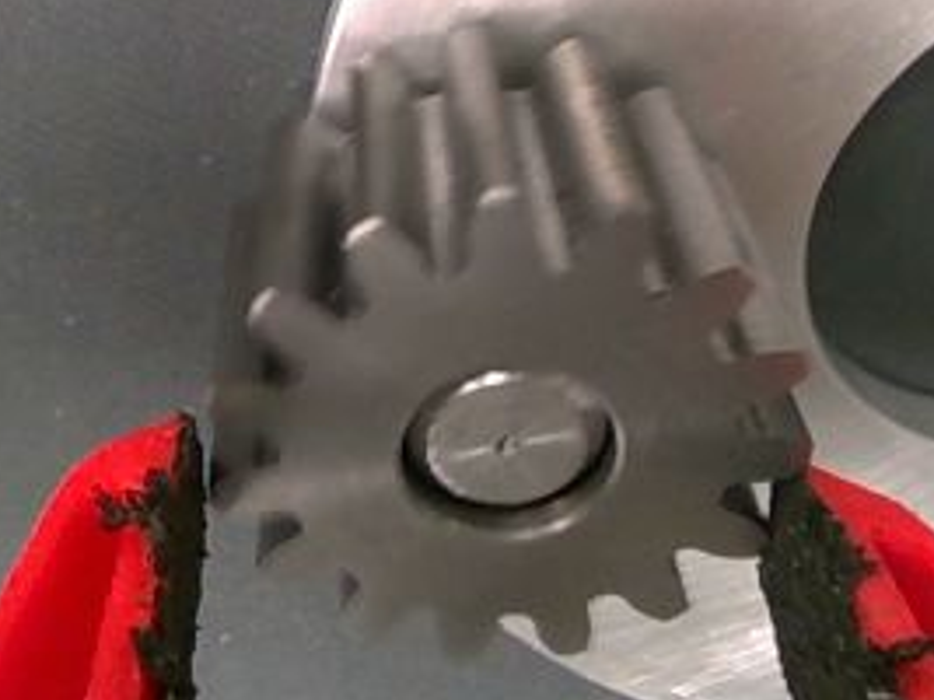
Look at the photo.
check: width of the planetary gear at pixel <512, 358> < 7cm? yes
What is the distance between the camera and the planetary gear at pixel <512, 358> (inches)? 3.4
